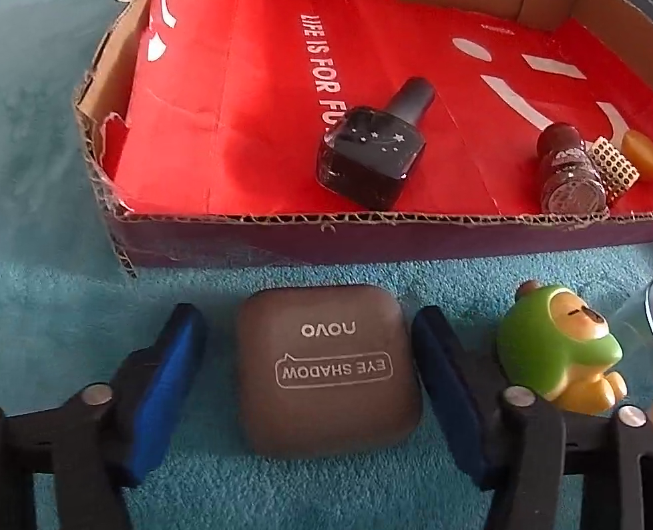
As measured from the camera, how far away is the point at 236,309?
0.126 m

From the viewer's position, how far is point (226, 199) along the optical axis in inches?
5.23

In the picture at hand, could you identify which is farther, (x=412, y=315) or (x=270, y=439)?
(x=412, y=315)

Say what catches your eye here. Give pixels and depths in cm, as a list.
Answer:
- brown eye shadow case (330,373): 10.1 cm
- yellow cap (645,155): 18.9 cm
- cardboard box (443,220): 10.4 cm
- glittery bottle (573,177): 14.8 cm
- black bottle (371,157): 14.1 cm

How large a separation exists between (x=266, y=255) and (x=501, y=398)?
0.076 metres

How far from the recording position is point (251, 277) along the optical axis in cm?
13.3

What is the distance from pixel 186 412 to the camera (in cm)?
10.6

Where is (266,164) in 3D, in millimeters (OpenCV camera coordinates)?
(-23, -38, 152)

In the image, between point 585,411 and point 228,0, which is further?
point 228,0

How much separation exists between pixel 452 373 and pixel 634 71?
0.333 metres

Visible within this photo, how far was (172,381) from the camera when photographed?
92 mm

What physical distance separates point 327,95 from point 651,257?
0.195 meters

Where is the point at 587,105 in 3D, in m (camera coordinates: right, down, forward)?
(0.199, -0.112, 0.246)

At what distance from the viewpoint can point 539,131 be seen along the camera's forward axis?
20.4 centimetres

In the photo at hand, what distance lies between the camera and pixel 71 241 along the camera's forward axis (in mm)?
127

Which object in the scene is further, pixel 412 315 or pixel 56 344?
pixel 412 315

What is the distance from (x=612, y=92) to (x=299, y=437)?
1.151 ft

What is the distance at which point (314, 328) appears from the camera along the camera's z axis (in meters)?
0.107
